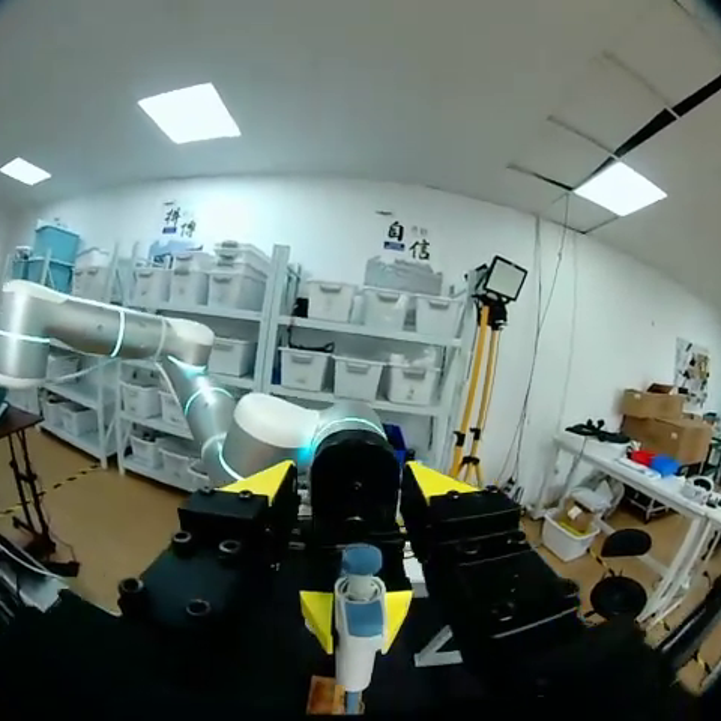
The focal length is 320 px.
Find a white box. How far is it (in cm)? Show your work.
Location: (304, 367)
Opposite edges: (282, 366), (325, 372)
Apparent size = sqrt((325 - 282)^2 + (372 - 366)^2) = 43 px
Real size ≈ 25.4 cm
Distance = focal length * real size / apparent size = 320 * 25.4 / 43 = 189.0 cm
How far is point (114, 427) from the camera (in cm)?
210.0
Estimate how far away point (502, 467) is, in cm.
236.0
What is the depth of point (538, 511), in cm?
213.5
